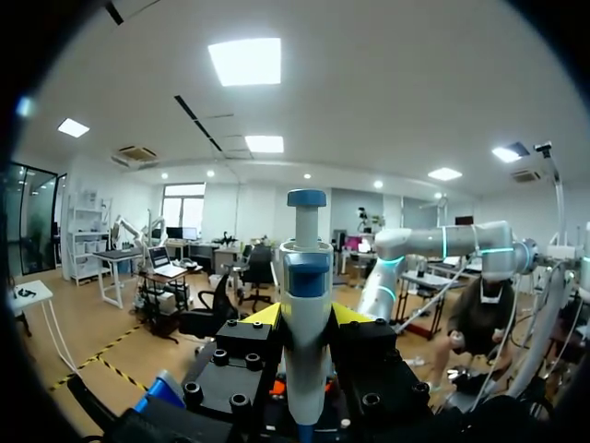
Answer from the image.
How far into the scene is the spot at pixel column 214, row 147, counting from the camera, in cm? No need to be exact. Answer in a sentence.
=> The spot at pixel column 214, row 147 sits 300 cm from the camera.
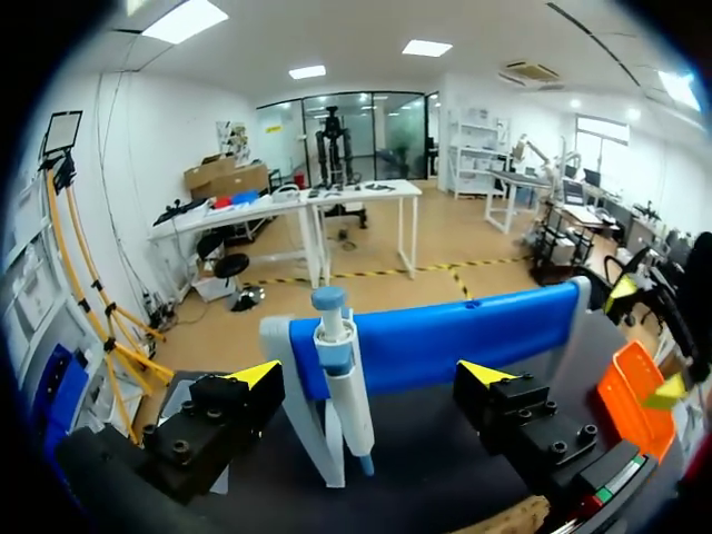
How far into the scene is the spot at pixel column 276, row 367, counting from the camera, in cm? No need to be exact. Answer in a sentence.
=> The spot at pixel column 276, row 367 sits 10 cm from the camera.
